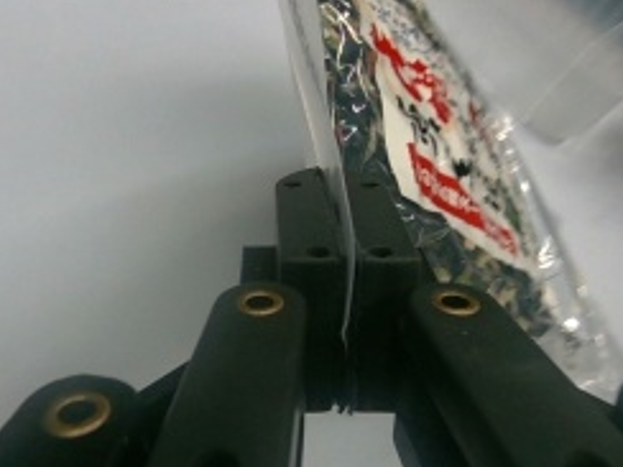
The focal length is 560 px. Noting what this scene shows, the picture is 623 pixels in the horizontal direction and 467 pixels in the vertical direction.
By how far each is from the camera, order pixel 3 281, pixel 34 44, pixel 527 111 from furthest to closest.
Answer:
pixel 527 111
pixel 34 44
pixel 3 281

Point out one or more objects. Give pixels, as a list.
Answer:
- bag (427, 131)

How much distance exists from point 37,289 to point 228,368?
137mm

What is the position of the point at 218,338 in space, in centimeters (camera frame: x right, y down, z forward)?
(-1.2, 1.3, 6.9)

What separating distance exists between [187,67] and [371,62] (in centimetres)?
15.2

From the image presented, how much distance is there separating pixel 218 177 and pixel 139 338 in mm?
84

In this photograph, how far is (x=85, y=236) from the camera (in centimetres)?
19.5

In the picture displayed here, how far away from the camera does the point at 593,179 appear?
0.375m

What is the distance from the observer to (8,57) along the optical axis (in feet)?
0.758

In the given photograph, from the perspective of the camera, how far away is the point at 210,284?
204mm

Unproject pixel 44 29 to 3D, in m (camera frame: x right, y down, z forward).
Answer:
(-0.123, -0.095, 0.251)

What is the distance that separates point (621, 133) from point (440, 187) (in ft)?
1.204

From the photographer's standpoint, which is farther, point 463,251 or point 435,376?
point 463,251

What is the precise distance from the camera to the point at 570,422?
55 mm

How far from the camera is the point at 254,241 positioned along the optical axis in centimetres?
22.5

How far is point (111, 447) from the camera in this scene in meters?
0.053

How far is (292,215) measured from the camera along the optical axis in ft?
0.331

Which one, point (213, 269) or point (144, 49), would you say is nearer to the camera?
point (213, 269)
